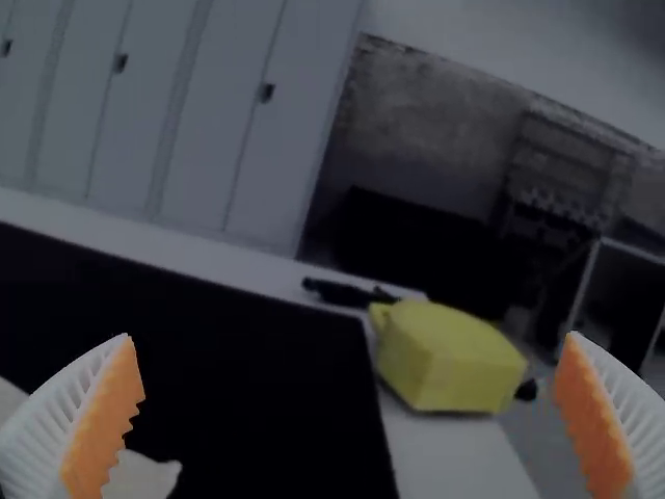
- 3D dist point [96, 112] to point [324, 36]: 1.56 m
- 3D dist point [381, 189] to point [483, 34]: 1.42 m
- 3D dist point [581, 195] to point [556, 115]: 0.67 m
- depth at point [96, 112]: 3.33 m
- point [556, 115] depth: 4.02 m
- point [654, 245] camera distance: 3.99 m
